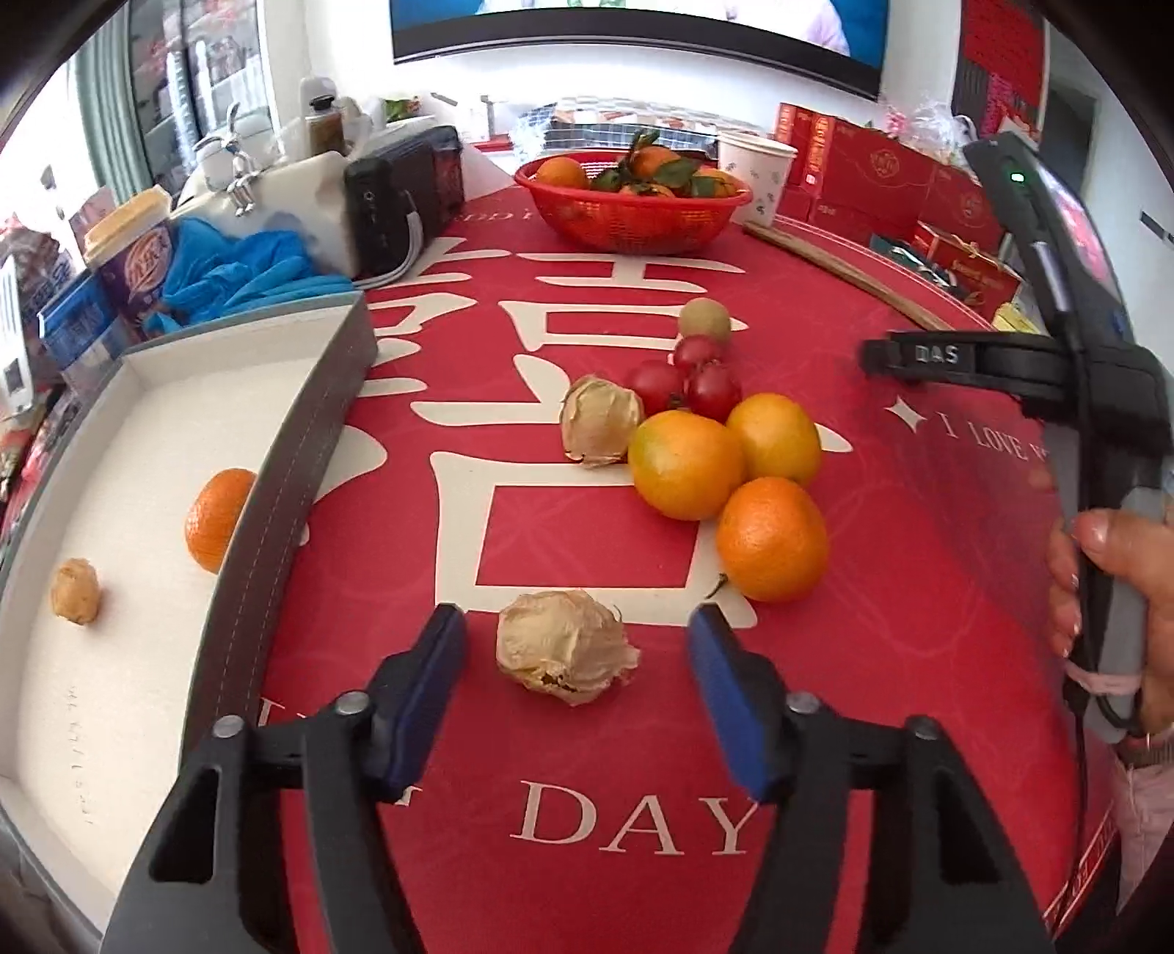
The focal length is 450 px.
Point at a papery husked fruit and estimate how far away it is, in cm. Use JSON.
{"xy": [563, 648], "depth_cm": 9.8}
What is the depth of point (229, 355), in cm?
19.2
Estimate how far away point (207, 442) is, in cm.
16.7
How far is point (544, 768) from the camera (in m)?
0.10
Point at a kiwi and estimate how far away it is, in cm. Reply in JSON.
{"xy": [705, 320], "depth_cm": 18.6}
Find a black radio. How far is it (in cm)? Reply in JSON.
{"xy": [404, 195], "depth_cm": 21.4}
